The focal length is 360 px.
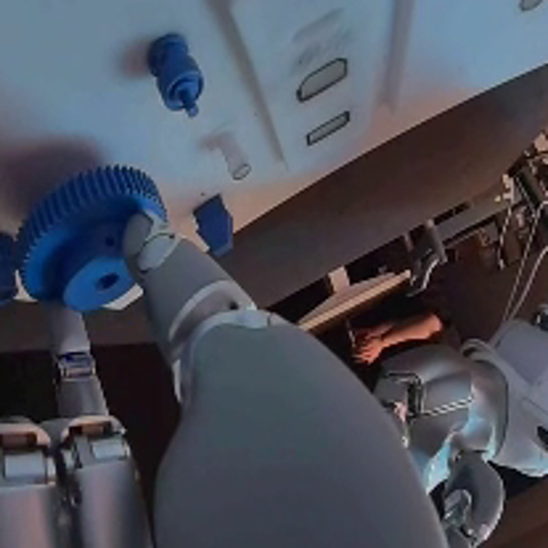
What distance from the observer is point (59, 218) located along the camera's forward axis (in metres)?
0.100

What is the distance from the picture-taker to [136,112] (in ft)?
0.390

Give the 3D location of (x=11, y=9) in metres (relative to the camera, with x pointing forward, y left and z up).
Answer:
(0.063, 0.055, 0.056)

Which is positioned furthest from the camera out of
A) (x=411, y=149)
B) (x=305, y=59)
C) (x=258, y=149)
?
(x=411, y=149)

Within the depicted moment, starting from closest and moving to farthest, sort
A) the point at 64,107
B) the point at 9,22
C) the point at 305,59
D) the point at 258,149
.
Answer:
the point at 9,22 → the point at 64,107 → the point at 305,59 → the point at 258,149

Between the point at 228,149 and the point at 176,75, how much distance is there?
0.061m

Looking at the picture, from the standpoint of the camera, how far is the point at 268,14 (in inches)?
4.16

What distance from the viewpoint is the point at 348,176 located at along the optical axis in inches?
11.11

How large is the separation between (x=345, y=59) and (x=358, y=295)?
1465mm

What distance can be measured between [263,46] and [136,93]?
44 millimetres

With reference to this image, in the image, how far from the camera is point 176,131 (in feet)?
0.461

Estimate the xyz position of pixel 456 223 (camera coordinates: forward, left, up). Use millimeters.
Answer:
(1257, -659, 166)

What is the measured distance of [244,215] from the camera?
9.88 inches

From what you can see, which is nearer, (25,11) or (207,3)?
(25,11)

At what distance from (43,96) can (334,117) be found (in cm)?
13.3

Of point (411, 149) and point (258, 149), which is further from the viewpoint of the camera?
point (411, 149)

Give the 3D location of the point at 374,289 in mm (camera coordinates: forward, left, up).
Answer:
(1543, -430, -42)

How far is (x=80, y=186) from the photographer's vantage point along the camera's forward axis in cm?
10.4

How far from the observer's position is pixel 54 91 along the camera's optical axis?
0.296 feet

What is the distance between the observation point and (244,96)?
5.66 inches

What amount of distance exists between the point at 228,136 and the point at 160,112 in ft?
0.140

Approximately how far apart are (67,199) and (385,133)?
0.655 ft

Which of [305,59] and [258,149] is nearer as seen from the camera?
[305,59]
